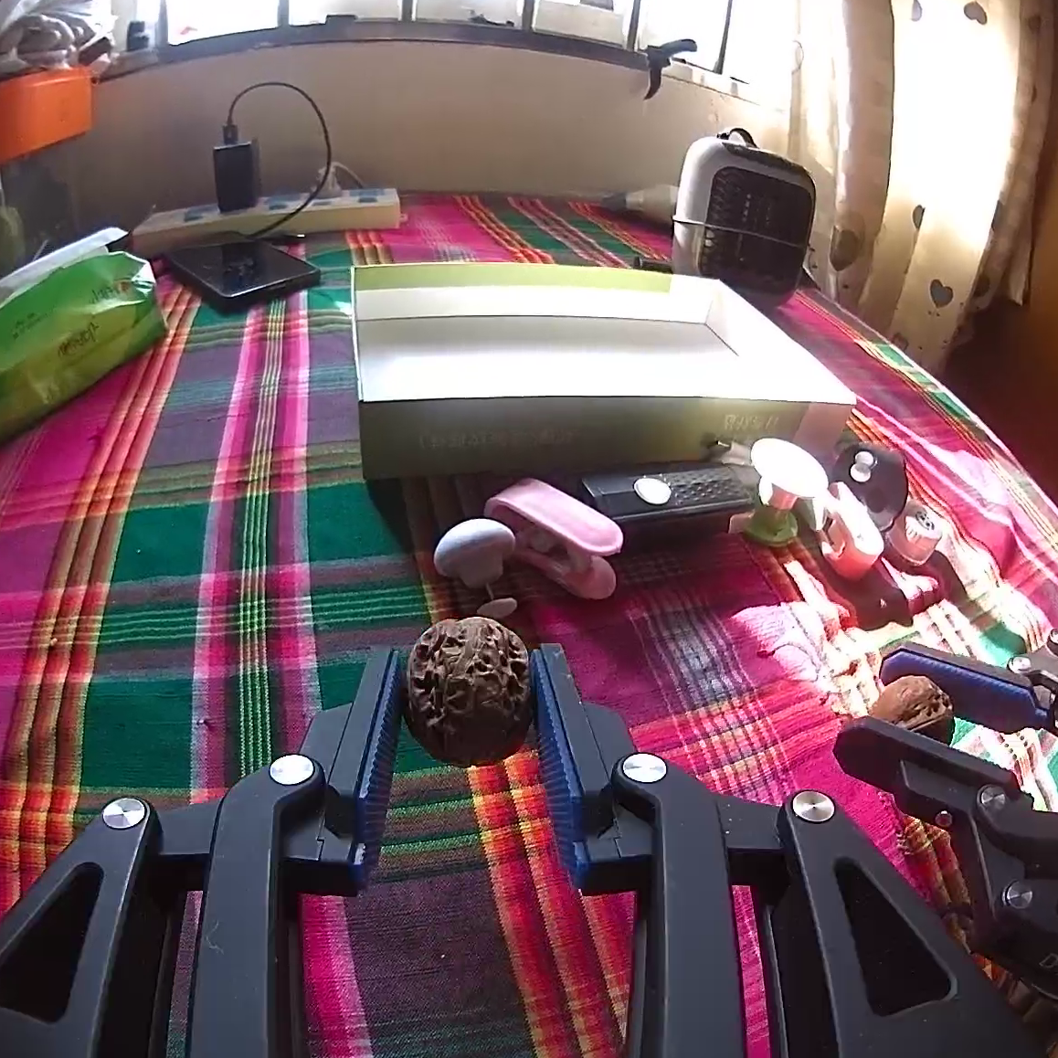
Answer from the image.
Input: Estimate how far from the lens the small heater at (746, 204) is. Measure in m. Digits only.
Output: 0.342
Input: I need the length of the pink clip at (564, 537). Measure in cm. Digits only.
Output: 4.6
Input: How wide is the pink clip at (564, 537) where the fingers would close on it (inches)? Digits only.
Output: 1.0
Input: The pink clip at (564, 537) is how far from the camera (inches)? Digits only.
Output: 6.7
